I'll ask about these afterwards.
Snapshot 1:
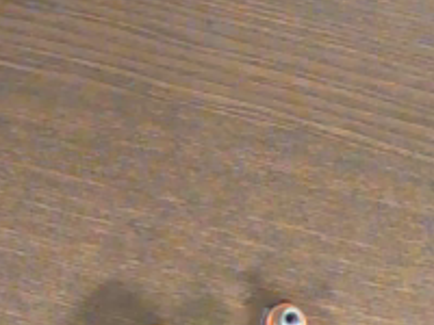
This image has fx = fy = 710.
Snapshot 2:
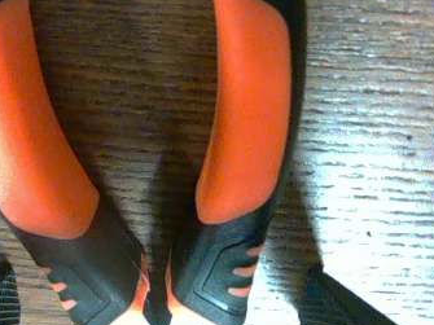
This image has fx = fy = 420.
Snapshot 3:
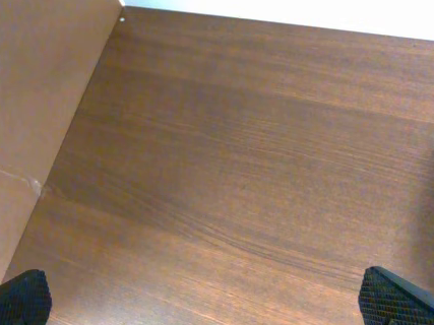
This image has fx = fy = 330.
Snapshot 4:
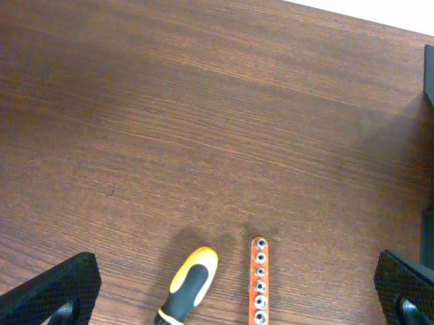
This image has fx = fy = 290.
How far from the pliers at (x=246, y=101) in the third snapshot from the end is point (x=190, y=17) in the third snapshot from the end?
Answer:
19 millimetres
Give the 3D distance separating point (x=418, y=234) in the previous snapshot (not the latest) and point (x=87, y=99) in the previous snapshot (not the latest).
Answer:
608 millimetres
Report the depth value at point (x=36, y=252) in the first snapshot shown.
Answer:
297 millimetres
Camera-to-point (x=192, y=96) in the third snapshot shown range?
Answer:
602 millimetres
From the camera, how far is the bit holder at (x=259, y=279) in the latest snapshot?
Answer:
261 millimetres
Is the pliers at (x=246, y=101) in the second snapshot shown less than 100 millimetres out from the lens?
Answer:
yep
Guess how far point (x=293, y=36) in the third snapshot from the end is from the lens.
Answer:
62 millimetres
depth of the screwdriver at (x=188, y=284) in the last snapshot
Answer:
248 millimetres
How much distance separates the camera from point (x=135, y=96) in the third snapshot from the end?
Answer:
76 millimetres
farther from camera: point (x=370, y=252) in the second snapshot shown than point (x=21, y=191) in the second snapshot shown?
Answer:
yep
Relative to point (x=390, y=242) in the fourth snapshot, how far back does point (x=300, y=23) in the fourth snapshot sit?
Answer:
107 millimetres
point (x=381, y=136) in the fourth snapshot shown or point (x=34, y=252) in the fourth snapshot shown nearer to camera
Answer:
point (x=34, y=252) in the fourth snapshot shown
